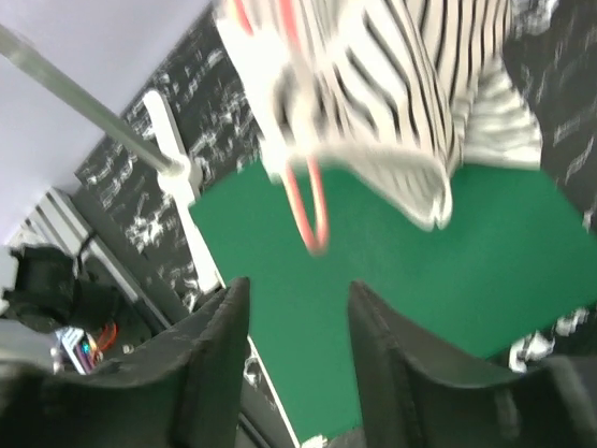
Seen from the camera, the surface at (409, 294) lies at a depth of 37.7cm.
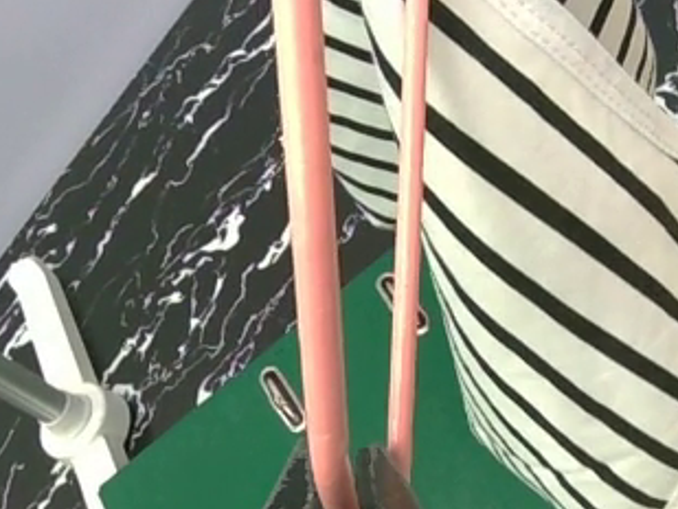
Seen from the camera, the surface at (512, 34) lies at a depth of 17.6cm.
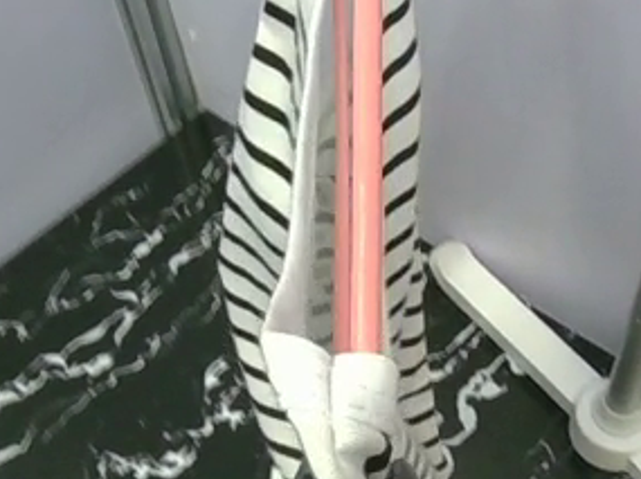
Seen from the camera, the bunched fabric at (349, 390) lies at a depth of 12.1cm.
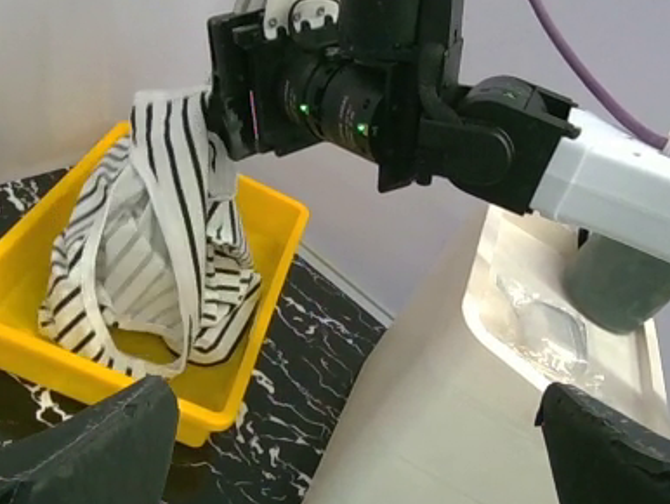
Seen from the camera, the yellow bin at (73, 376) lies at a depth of 55.9cm.
